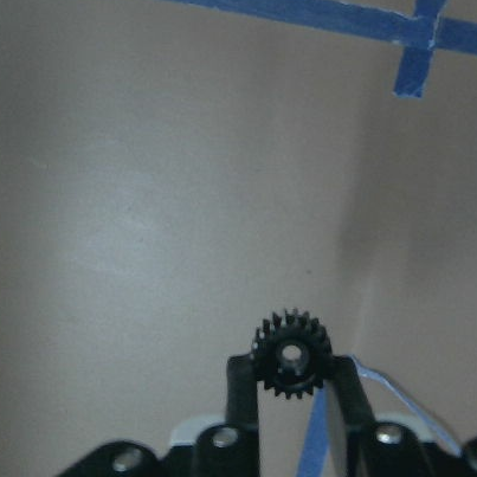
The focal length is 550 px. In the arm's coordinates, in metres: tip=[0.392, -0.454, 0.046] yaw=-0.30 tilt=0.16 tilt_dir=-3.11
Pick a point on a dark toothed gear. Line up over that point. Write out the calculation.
Dark toothed gear: at (292, 359)
Going straight down, the gripper lands at: (290, 391)
Offset right in the image ≈ 0.000 m
Offset up in the image ≈ 0.005 m
Image right, in the arm's axes = (cos(yaw), sin(yaw)) = (cos(-0.30), sin(-0.30)) = (0.955, -0.296)
Image up, in the arm's axes = (-sin(yaw), cos(yaw)) = (0.296, 0.955)
Move = offset right × image right + offset up × image up = 0.000 × (0.955, -0.296) + 0.005 × (0.296, 0.955) = (0.001, 0.005) m
Target = tip + move = (0.392, -0.454) + (0.001, 0.005) = (0.393, -0.449) m
Distance to move = √(0.001² + 0.005²) = 0.005 m
Lined up to begin with (within 0.02 m)? 0.005 < 0.02, so yes
